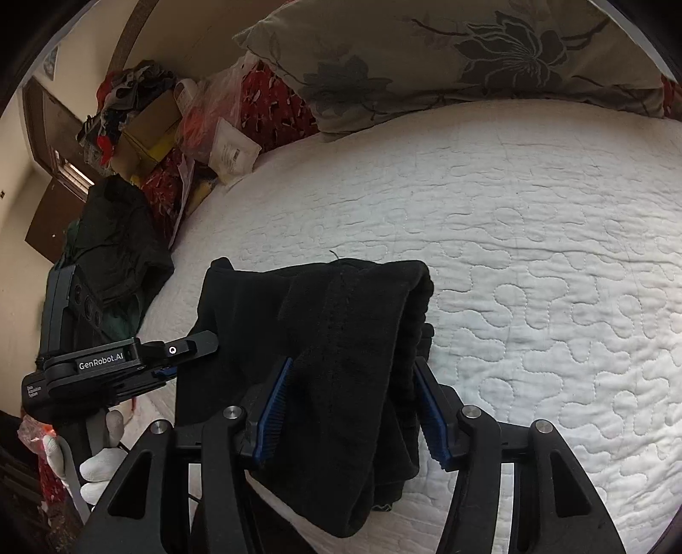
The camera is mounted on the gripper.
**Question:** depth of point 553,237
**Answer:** About 14.6 cm.

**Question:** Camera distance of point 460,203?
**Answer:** About 20.0 cm.

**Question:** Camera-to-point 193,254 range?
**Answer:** About 47.9 cm.

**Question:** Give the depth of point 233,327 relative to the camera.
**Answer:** About 15.9 cm.

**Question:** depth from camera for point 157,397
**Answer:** About 38.8 cm.

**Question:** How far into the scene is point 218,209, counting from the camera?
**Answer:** About 52.4 cm.

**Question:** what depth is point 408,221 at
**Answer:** About 21.9 cm.

